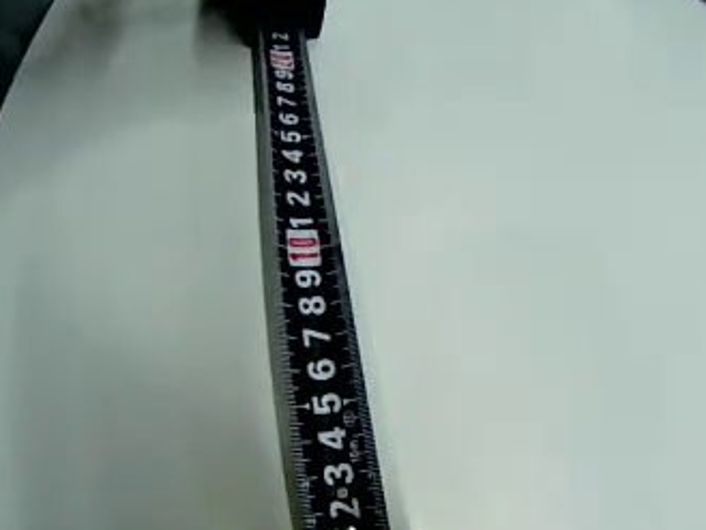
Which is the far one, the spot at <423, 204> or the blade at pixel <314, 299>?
spot at <423, 204>

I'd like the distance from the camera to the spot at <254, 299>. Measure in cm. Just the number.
14.5

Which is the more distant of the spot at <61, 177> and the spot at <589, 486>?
spot at <61, 177>

